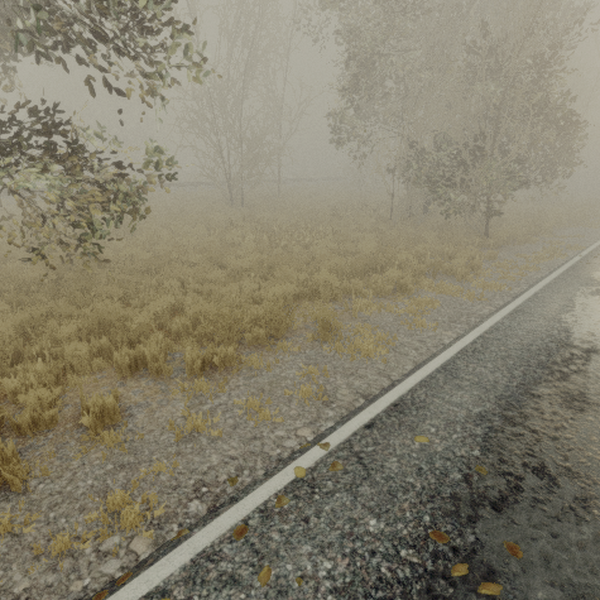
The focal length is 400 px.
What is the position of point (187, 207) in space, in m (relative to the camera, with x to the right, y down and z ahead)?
(-6.23, -5.05, 22.34)

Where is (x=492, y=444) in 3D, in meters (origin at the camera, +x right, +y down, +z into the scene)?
(1.99, 1.51, 4.21)

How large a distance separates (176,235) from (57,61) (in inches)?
345

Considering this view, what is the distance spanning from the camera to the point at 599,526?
3238mm

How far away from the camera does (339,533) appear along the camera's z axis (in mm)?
3134

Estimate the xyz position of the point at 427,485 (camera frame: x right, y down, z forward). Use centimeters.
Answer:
(115, 169, 364)

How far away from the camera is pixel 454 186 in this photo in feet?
51.5

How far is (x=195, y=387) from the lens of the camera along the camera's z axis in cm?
526

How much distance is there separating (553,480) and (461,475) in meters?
0.82

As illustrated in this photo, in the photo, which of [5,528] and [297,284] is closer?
[5,528]

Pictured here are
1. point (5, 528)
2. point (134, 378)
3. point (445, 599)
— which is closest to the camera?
point (445, 599)

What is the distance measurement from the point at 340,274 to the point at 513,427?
6.61 m

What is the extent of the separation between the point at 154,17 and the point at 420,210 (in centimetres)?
1832

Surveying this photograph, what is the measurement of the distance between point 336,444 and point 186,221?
47.8 ft

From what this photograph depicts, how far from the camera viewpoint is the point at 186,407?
4.78 m

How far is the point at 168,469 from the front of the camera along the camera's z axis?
3.99m

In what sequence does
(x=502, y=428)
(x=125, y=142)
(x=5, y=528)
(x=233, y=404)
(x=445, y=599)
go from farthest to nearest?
1. (x=125, y=142)
2. (x=233, y=404)
3. (x=502, y=428)
4. (x=5, y=528)
5. (x=445, y=599)

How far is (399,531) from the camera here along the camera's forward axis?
3163mm

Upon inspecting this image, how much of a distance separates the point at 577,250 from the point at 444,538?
15284 mm

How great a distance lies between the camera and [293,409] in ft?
16.6

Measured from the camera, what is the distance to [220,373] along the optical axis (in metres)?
5.85

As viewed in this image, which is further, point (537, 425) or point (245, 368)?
point (245, 368)
